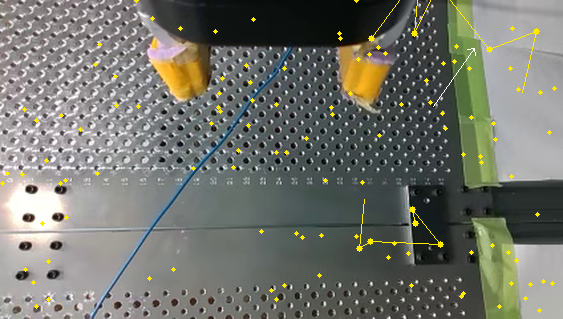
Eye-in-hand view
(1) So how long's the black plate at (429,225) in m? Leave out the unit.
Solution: 0.096
